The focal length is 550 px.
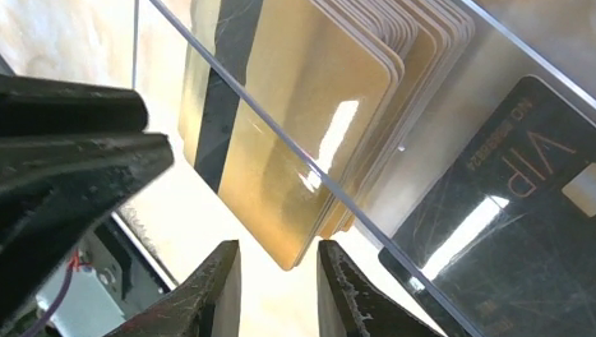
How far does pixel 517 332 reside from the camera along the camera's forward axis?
0.148 meters

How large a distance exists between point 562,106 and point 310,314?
0.159 m

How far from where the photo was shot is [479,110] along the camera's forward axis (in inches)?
5.05

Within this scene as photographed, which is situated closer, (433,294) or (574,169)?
(574,169)

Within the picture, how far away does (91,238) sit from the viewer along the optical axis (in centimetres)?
43.6

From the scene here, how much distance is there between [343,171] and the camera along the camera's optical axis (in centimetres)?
13.1

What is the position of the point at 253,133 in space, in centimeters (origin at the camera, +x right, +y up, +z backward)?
(-1.2, 0.9, -14.7)

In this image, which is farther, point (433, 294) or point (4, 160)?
point (433, 294)

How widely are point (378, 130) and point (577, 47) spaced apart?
43 millimetres

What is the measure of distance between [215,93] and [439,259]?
79 millimetres

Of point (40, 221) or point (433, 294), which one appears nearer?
point (40, 221)

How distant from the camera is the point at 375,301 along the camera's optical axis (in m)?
0.098

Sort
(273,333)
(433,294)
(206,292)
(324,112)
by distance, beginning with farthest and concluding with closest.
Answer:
1. (273,333)
2. (433,294)
3. (324,112)
4. (206,292)

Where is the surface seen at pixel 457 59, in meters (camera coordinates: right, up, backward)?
(0.036, 0.025, -0.125)

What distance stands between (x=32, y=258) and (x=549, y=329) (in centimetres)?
12.9

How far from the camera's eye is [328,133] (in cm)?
12.6

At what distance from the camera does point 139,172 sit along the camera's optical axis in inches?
5.55

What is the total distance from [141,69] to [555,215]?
19.3cm

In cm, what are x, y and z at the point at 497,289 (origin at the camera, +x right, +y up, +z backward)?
(5.3, -3.2, -14.7)

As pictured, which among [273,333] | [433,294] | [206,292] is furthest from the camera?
[273,333]

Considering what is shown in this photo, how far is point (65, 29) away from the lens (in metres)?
0.301

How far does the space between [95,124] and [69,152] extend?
2.6 cm

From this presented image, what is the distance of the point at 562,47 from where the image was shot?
111 millimetres
